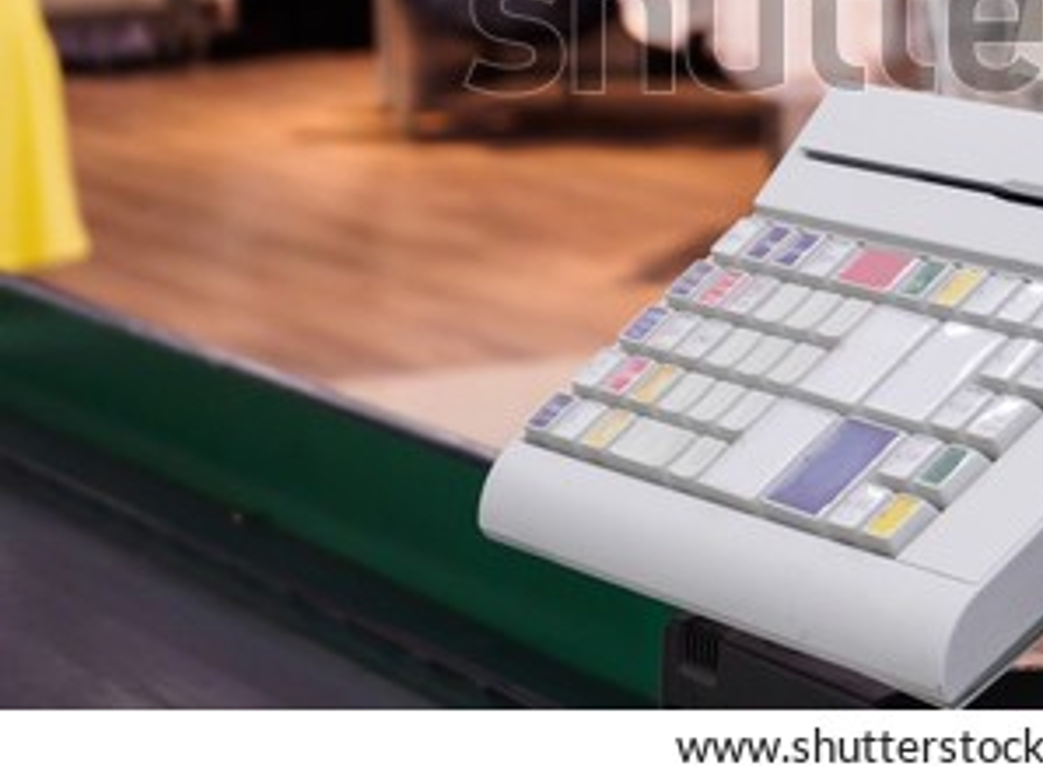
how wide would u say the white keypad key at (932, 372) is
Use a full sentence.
Measured across, the white keypad key at (932, 372) comes to 2 cm.
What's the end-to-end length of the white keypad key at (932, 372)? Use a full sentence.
Measured along its longest side, the white keypad key at (932, 372) is about 5 cm.
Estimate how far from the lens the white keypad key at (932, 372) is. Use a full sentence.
The depth of the white keypad key at (932, 372) is 152 cm.
